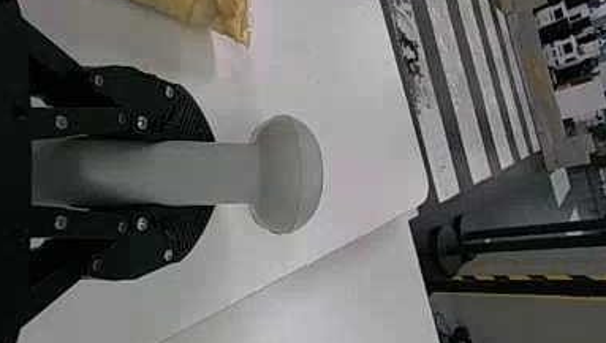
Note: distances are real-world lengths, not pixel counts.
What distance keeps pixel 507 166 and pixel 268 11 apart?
395.2 centimetres

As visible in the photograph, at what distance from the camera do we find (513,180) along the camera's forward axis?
368.9cm

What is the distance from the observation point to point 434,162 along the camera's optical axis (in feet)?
7.62

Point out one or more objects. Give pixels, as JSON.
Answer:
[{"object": "scanner", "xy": [285, 174]}]

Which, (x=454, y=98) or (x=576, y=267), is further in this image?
(x=454, y=98)

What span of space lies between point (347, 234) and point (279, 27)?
22.2 cm

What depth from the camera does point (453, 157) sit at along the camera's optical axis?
2587 millimetres

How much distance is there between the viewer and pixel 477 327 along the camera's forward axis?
2.02 m

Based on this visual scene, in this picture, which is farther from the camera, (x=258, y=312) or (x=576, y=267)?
(x=576, y=267)

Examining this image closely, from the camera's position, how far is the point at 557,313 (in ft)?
5.65

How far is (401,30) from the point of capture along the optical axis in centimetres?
236.8

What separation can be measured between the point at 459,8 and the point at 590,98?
5.21m

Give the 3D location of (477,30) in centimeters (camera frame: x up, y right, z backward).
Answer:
(162.7, 201.0, -385.1)

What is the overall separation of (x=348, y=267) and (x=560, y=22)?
9063 mm

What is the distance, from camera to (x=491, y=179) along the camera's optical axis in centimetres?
312.6

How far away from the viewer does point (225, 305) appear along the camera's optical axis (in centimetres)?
24.8

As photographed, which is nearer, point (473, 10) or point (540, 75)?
point (473, 10)

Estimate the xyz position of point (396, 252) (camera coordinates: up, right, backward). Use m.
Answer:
(-0.113, 0.131, -0.475)
